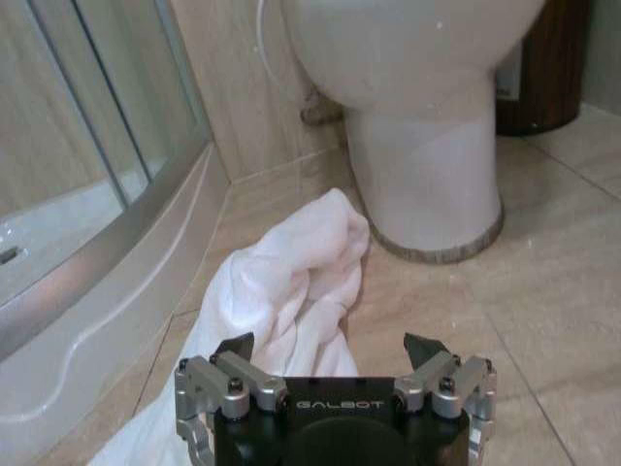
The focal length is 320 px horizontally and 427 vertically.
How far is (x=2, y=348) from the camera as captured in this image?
47.4cm

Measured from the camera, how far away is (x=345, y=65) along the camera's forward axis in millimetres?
452
